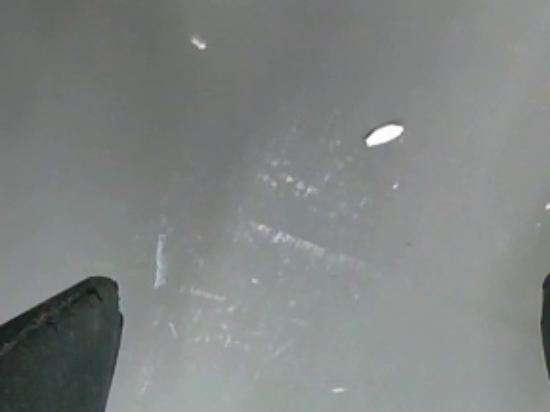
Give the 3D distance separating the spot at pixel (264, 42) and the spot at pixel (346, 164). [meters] Approximately 0.044 m
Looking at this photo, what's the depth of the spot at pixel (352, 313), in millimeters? Approximately 234 mm
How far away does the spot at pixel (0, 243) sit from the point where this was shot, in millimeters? Approximately 194 mm
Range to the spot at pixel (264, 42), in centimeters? Approximately 19.8 cm
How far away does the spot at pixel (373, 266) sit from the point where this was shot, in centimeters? Approximately 23.1 cm
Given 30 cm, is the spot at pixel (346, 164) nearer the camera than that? Yes
